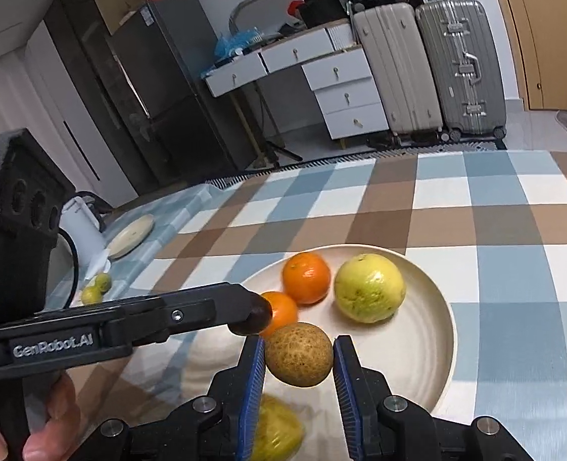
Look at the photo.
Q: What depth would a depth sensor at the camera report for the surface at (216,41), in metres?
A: 2.2 metres
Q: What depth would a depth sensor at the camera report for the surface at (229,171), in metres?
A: 2.3 metres
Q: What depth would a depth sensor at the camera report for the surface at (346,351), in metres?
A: 0.1 metres
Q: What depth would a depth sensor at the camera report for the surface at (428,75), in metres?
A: 1.4 metres
